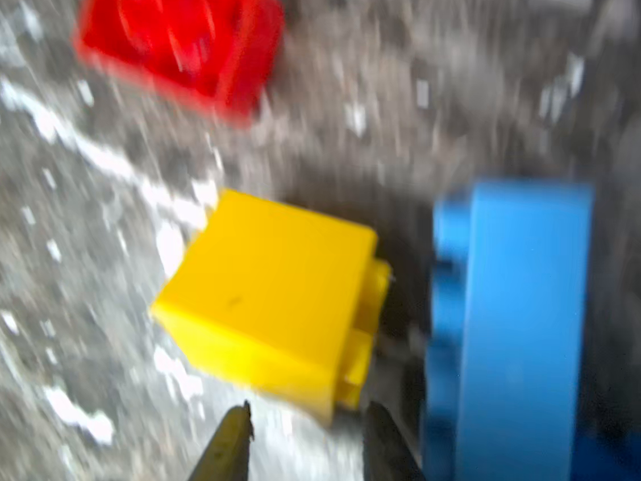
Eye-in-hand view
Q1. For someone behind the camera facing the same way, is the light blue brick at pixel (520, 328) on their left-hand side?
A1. No

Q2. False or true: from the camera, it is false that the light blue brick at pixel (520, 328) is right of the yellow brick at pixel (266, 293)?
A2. False

